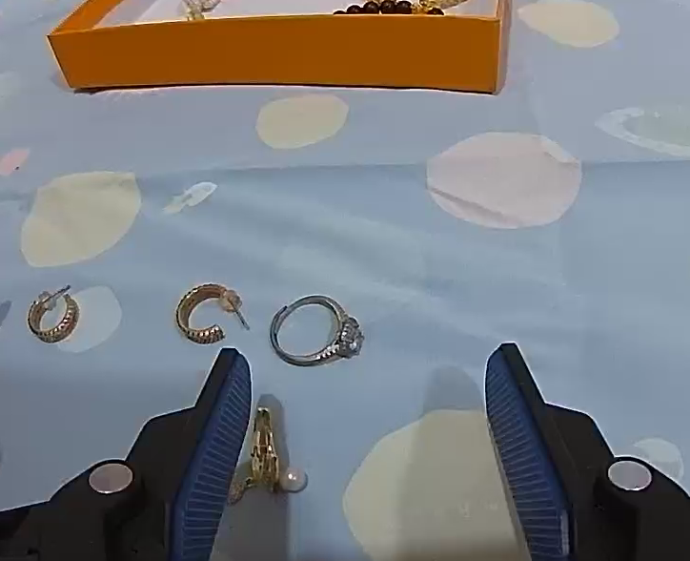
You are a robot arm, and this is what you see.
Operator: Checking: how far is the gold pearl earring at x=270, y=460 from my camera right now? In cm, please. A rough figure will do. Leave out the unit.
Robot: 14
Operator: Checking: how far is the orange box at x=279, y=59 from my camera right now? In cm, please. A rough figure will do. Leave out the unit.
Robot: 22
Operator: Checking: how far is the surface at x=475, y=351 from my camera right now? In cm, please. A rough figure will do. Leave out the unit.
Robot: 15
